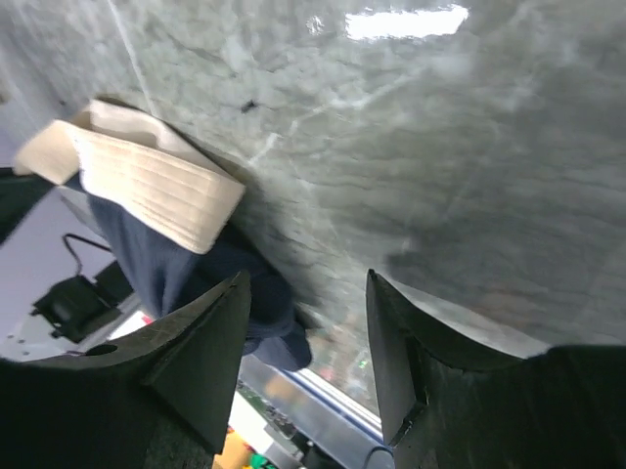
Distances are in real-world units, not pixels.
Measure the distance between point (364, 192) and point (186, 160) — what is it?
10.1 centimetres

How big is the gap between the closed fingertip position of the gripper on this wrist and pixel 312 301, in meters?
0.08

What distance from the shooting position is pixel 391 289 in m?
0.12

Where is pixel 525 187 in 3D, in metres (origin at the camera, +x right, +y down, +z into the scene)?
(0.046, -0.010, 0.086)

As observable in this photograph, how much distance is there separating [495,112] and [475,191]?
23 mm

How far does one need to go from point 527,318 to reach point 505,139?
62mm

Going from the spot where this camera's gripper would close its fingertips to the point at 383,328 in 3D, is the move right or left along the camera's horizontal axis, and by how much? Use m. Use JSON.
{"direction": "right", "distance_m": 0.023}

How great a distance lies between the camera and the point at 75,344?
0.56 metres

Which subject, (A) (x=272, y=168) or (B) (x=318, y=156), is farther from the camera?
(A) (x=272, y=168)

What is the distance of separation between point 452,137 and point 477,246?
0.04 m

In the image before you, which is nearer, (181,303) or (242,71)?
(242,71)

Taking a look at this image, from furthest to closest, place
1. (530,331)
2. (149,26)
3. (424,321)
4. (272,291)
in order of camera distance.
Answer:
(272,291), (149,26), (530,331), (424,321)

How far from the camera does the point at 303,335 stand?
0.825 ft

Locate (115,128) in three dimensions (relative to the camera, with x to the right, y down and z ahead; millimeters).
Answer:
(-115, -58, 214)

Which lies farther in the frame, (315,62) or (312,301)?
(312,301)

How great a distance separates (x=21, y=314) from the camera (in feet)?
2.63

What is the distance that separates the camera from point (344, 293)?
0.19 meters

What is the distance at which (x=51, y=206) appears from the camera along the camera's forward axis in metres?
0.79

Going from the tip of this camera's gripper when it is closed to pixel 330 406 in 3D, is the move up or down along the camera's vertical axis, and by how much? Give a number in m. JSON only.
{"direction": "down", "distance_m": 0.174}

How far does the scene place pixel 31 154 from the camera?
0.926 feet

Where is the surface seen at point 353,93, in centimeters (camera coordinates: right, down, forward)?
(0.9, -3.6, 10.0)

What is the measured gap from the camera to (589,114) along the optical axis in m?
0.07

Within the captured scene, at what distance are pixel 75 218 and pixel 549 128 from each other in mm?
948

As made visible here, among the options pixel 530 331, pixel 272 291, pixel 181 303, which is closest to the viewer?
pixel 530 331

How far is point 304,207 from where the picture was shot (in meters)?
0.16

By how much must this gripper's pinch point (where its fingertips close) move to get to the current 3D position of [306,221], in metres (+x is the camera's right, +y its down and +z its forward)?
(-0.001, -0.023, 0.016)
